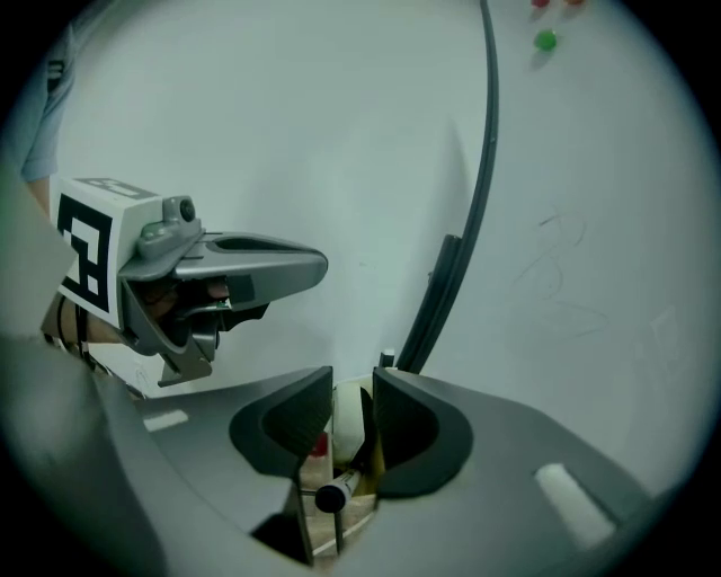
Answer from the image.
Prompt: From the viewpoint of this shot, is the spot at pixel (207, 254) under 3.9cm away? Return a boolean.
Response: false

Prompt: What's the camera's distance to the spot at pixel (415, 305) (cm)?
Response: It's 46.0cm away.

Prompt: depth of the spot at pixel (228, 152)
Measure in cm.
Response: I'd say 28.4cm.

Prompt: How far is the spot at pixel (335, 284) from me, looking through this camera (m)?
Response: 0.417m.

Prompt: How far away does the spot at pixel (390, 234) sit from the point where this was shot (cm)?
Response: The camera is 39.6cm from the spot at pixel (390, 234).

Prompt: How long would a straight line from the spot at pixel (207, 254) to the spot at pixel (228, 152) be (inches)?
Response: Just about 16.8in.

